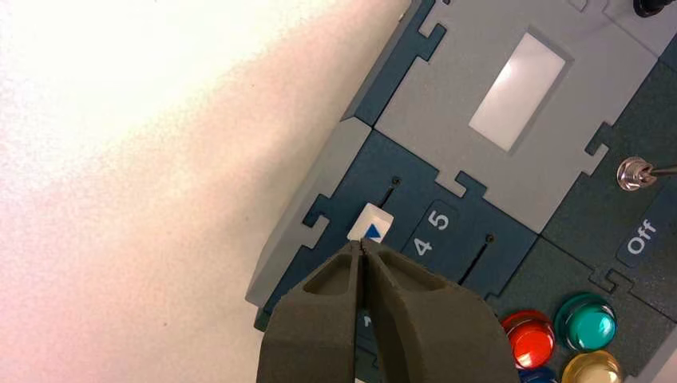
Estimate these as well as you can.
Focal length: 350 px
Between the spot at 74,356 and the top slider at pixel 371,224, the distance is 24.6 centimeters.
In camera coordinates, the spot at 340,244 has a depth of 16.1 centimeters.
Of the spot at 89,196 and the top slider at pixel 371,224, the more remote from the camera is the spot at 89,196.
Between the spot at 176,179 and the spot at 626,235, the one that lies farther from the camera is the spot at 176,179.
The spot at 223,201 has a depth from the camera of 23.8 centimeters.
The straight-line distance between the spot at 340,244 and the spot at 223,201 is 11.2 centimeters.
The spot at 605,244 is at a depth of 17.4 centimeters.
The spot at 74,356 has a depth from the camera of 24.5 centimeters.
